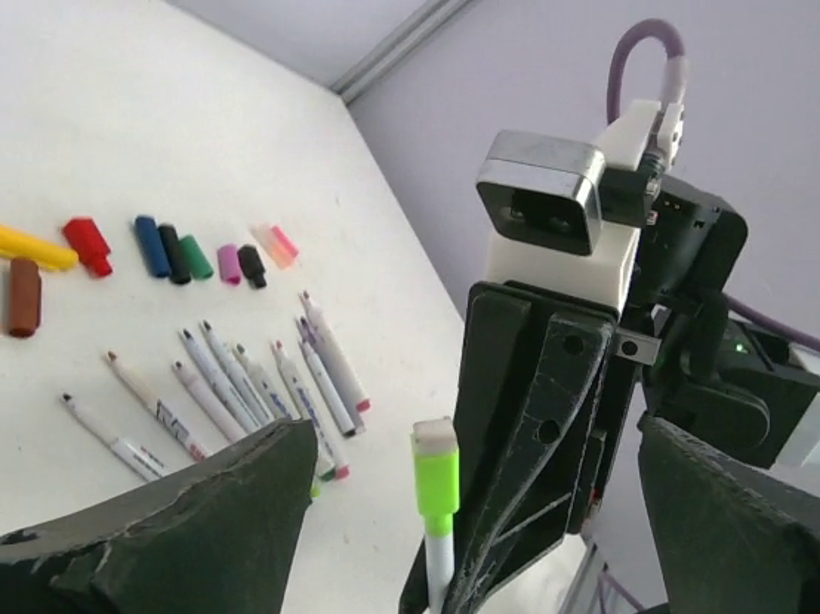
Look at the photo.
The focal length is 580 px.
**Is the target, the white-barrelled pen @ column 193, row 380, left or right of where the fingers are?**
Hmm, left.

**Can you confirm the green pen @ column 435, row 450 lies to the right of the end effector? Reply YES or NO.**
NO

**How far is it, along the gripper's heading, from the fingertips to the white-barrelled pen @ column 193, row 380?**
Roughly 12.6cm ahead of the tips.

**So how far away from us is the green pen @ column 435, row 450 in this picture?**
Close to 16.1cm.

